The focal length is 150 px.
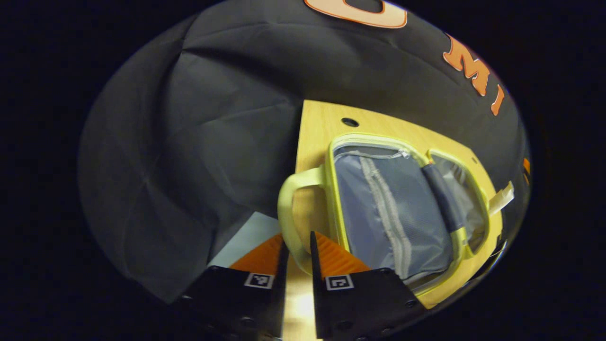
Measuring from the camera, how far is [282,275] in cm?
6.8

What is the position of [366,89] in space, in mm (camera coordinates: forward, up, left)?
(420, 334, -225)

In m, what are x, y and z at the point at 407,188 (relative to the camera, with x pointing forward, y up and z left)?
(0.231, -0.031, -0.195)

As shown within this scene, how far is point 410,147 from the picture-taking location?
28.2 centimetres

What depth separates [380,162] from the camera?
267 mm

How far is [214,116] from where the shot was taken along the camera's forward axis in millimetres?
401

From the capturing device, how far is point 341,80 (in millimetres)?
406

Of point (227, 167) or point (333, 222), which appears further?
point (227, 167)

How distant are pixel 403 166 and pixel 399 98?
357mm

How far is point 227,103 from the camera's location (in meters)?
0.40

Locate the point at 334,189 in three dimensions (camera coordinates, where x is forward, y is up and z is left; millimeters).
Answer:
(173, -21, -39)

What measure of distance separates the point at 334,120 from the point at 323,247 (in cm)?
41.5

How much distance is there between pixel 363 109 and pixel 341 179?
17.62 inches

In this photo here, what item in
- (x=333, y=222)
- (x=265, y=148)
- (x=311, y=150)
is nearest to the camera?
(x=333, y=222)

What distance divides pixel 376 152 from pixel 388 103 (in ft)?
1.15

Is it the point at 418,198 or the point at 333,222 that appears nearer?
the point at 333,222

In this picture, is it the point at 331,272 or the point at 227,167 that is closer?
the point at 331,272

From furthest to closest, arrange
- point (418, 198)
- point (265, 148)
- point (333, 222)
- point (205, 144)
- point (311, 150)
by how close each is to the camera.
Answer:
point (265, 148) > point (205, 144) > point (311, 150) > point (418, 198) > point (333, 222)

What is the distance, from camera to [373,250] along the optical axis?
0.15m

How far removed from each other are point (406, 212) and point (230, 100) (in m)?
0.56

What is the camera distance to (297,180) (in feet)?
0.67

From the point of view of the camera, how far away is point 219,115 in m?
0.41

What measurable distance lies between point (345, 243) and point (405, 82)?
569 millimetres
